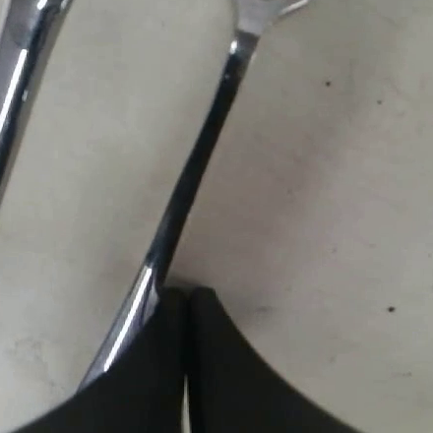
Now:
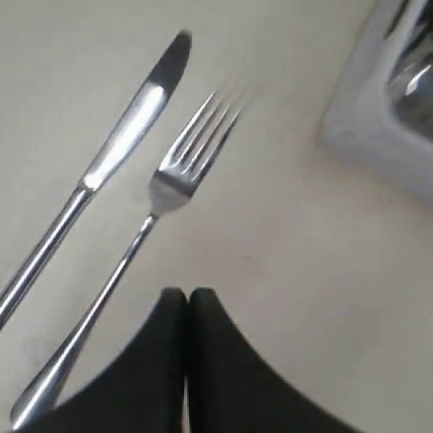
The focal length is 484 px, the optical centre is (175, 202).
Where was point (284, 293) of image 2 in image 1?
out of view
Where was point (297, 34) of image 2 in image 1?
out of view
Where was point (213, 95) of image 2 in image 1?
out of view
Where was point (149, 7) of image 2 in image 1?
out of view
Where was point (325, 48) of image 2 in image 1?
out of view
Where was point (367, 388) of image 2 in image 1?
out of view
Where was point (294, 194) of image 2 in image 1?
out of view
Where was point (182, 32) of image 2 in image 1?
out of view
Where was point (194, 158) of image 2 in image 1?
out of view
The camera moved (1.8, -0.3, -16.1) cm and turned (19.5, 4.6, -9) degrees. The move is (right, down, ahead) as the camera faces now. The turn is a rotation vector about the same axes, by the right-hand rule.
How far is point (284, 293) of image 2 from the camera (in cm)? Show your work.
In image 1: out of view, so can't triangulate
Depth ≈ 27.7 cm
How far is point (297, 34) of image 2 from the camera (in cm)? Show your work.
In image 1: out of view, so can't triangulate
Depth ≈ 27.5 cm
